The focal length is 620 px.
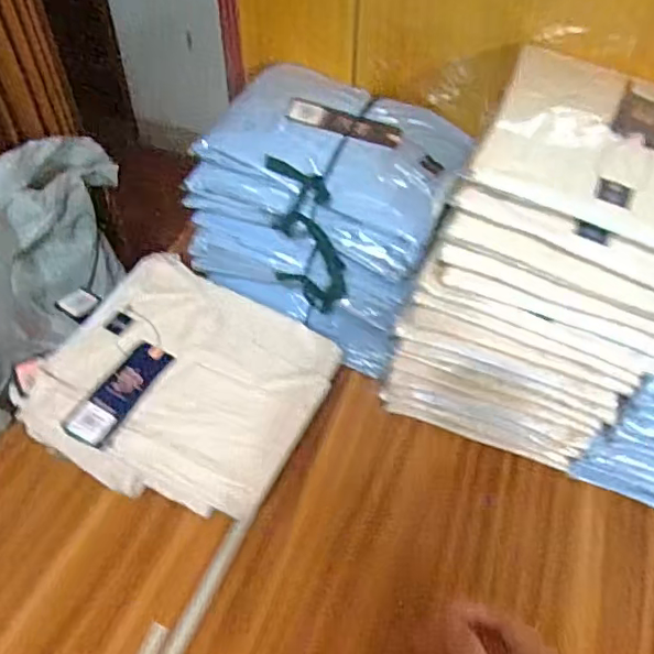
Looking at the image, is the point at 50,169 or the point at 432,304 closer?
the point at 432,304

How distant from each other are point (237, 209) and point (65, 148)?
0.94 metres

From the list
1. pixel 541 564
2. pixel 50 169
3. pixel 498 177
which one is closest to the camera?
pixel 498 177

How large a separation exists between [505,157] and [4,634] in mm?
595

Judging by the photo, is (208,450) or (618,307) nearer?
(618,307)

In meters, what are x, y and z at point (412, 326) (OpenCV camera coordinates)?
(0.084, -0.001, 0.611)

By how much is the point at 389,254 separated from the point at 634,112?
0.799 feet

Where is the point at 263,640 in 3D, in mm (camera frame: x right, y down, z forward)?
(-57, 283, 561)

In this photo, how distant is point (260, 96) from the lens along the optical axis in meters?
0.65

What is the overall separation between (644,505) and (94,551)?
0.56 meters

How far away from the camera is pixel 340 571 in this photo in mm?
603

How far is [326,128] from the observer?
63.5 centimetres

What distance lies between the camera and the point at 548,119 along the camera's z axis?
0.50 m

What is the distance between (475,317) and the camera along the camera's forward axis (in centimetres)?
57.9

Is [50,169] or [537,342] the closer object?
[537,342]

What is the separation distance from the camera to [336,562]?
609mm

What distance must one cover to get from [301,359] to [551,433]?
26.6cm

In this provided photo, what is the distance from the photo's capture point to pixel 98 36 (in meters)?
1.64

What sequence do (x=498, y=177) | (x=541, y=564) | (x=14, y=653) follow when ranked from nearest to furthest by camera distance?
(x=498, y=177)
(x=14, y=653)
(x=541, y=564)

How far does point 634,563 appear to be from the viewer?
61.2 centimetres

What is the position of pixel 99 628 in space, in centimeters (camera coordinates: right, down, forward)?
(-20.7, 27.4, 56.6)

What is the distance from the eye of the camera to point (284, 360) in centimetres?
64.5

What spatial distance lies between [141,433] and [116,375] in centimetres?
7.3
